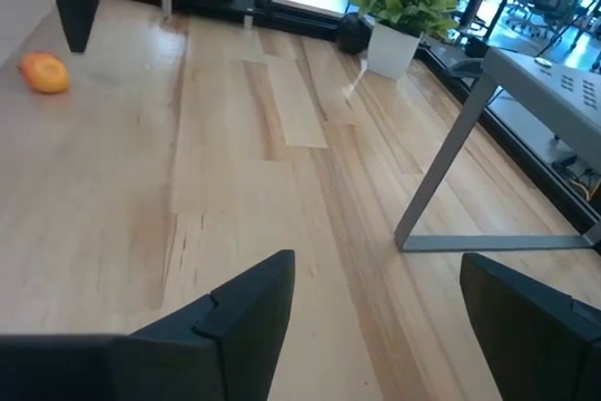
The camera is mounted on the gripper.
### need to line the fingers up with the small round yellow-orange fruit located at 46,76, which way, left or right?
left

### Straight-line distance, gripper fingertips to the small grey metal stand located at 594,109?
~116mm

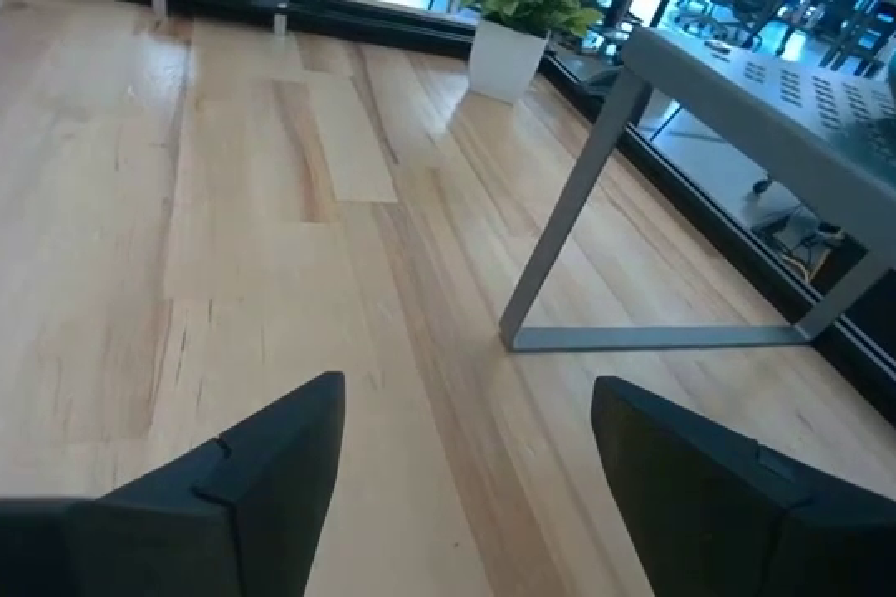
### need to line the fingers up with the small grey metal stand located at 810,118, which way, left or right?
right

